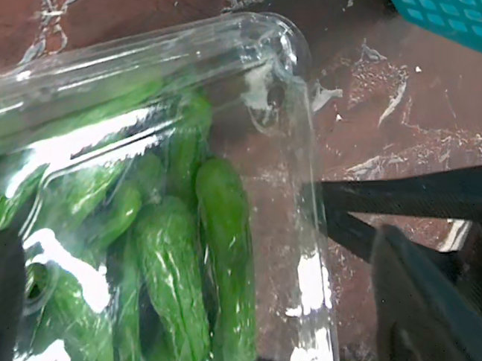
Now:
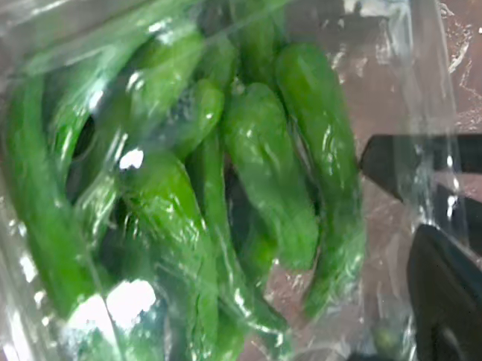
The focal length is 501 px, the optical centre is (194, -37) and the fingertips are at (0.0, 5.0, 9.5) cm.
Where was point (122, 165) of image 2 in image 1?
[42, 259]
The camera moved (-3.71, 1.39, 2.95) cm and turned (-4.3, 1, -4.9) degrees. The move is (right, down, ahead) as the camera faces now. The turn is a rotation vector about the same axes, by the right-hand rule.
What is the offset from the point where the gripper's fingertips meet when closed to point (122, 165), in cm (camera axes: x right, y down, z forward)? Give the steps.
Same point in image 1: (42, 259)
Lens distortion: small
With the camera's turn undone = (42, 259) rotated by (4.3, -1, 4.9) degrees = (16, 198)
Shift in x = 16 - 122 = -106 px
Pixels from centre = 16 - 194 = -178 px
Depth = (focal length * move right - pixels from centre * move ahead) / shift = (501 * (-3.71) - (-178) * 2.95) / (-106) = (-1858.71 - (-525.1)) / (-106) = -1333.61 / (-106) = 12.6 cm
Right of the camera ≈ -1.8 cm
Down from the camera ≈ 4.8 cm
Offset = (right, down, depth) - fingertips = (-1.8, 4.8, 12.6) - (0.0, 5.0, 9.5) = (-1.8, -0.2, 3.1) cm
Between the fingers? no
